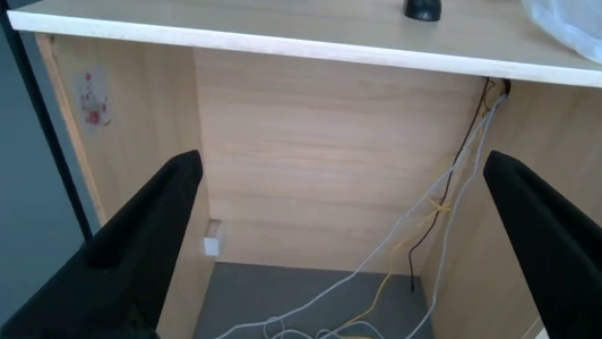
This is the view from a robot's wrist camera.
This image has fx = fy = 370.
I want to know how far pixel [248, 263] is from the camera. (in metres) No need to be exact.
1.25

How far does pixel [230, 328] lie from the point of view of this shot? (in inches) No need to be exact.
43

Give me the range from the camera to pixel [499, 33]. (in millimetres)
462

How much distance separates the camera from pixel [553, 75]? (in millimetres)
375

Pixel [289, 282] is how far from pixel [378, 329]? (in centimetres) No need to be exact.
32

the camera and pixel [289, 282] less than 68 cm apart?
no

